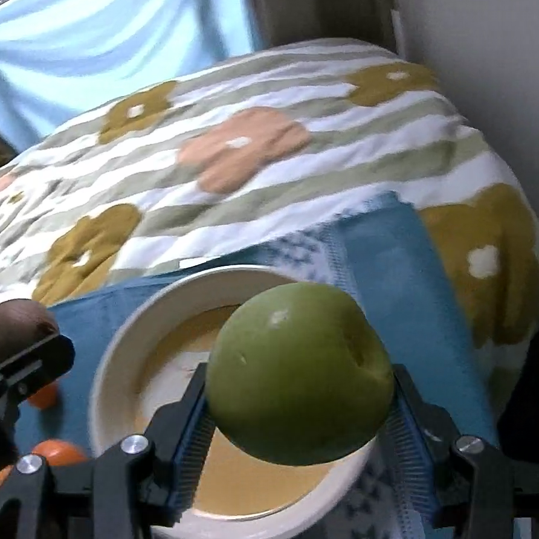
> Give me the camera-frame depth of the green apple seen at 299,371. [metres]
About 0.083 m.
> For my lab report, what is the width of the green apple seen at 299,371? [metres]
That'd be about 0.049 m.
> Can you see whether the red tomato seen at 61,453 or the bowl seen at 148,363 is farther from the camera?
The bowl, it's more distant.
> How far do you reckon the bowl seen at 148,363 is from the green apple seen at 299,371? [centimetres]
Looks like 22.7 cm.
